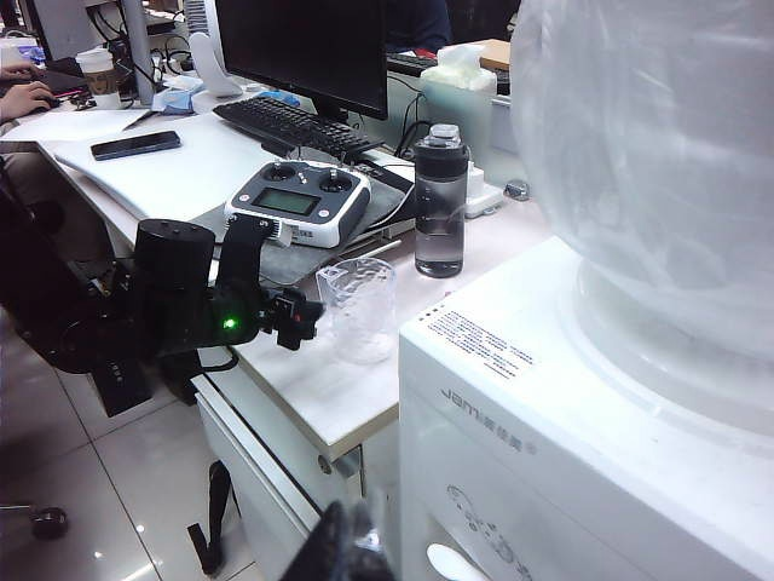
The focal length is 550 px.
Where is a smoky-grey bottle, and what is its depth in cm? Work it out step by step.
Pixel: (442, 156)
Opposite edges: (441, 125), (441, 277)
Size in the image = 277 - 125 = 152 px
True size ~ 20.7 cm
Depth = focal length * true size / size in the image = 550 * 20.7 / 152 = 74.9 cm
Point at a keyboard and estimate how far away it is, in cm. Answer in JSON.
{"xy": [283, 126], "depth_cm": 111.1}
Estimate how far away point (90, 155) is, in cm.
113.1
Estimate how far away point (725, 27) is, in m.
0.177
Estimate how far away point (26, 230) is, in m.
0.382
